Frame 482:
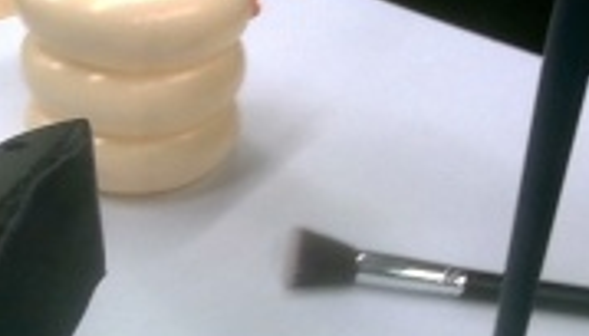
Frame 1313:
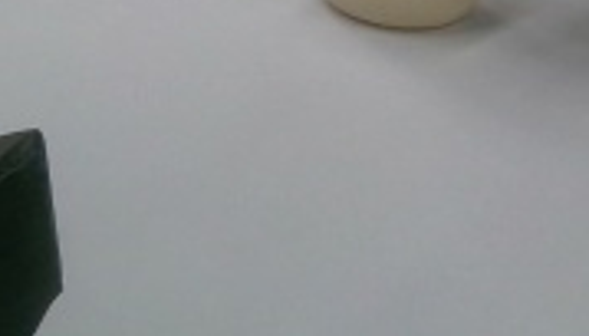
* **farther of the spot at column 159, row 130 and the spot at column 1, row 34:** spot at column 1, row 34
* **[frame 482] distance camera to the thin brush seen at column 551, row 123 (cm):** 12.8
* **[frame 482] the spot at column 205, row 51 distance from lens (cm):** 30.3
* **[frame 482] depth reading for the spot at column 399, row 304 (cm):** 30.3
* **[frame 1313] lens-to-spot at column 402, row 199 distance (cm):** 28.6
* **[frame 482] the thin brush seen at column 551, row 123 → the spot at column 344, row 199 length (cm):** 23.2
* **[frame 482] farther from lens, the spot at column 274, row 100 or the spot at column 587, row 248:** spot at column 274, row 100
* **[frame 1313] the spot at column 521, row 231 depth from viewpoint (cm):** 27.4
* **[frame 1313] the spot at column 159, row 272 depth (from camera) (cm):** 24.6
